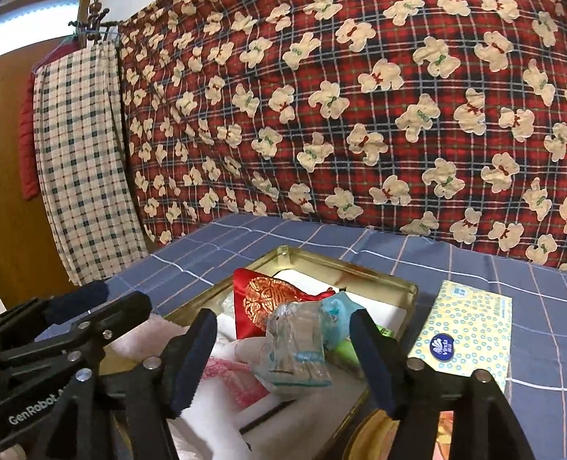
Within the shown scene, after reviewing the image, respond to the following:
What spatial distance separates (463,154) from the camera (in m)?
0.314

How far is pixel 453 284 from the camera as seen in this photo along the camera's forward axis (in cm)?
21.8

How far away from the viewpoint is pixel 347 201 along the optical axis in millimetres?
471

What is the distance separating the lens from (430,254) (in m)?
0.366

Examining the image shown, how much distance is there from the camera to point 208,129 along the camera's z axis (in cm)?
56.2

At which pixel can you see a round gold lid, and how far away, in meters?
(365, 448), 0.100 meters

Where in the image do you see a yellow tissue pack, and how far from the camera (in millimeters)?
(467, 334), 154 millimeters

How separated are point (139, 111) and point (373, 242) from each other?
86.0 cm

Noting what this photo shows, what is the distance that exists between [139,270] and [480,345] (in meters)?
0.520

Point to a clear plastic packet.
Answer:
(298, 350)

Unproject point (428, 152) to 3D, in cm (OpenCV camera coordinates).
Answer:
(23.5, -13.0, 34.6)

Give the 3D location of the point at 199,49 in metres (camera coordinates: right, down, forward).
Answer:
(-0.207, -0.458, 0.480)

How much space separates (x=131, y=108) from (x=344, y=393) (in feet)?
3.334

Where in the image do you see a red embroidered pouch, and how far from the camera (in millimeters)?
(267, 299), 236 millimeters

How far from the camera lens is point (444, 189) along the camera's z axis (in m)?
0.357

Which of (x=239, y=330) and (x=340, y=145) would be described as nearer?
(x=239, y=330)

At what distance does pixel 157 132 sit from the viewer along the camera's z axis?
719 mm

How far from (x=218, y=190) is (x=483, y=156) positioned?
64.2 centimetres

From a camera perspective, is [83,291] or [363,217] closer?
[83,291]

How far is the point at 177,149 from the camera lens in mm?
715

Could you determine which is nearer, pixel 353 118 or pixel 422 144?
pixel 422 144
